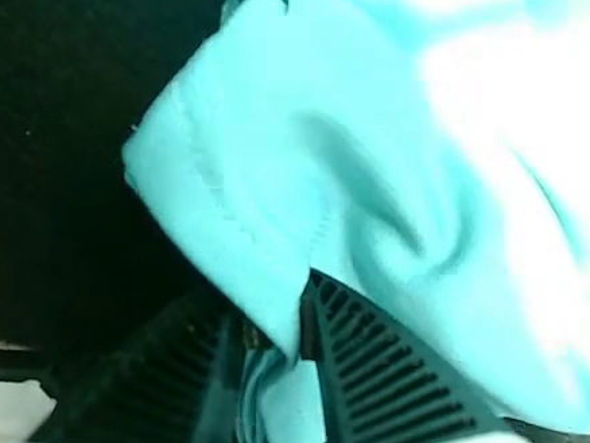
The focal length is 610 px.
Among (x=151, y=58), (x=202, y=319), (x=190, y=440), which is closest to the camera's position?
(x=190, y=440)

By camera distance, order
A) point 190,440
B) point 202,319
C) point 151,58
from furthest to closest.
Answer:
point 151,58, point 202,319, point 190,440

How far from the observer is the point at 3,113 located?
14.6 centimetres

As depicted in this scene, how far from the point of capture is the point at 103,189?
0.509 feet

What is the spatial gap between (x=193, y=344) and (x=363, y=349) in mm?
29

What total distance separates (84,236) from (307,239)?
0.062 m

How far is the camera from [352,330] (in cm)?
11.1

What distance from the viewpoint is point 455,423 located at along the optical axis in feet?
0.290

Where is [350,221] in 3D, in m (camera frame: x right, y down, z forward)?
(0.013, 0.000, 0.141)

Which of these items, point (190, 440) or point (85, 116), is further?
point (85, 116)

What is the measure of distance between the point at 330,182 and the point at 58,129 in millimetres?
67

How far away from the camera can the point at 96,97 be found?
0.144m

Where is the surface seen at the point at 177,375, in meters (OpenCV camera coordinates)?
(-0.019, 0.024, 0.099)

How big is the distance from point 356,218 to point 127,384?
2.57 inches

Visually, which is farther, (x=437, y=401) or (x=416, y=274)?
(x=416, y=274)

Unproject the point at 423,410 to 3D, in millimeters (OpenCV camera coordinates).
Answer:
(19, 27, 91)

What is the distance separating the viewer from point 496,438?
0.272 feet

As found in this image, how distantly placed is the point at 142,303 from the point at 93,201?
0.032 m

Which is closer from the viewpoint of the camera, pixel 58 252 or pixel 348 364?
pixel 348 364

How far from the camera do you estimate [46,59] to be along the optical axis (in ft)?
0.458

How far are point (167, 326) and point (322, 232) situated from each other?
1.75 inches

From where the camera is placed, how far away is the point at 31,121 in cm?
14.7

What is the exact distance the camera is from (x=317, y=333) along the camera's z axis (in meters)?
0.116
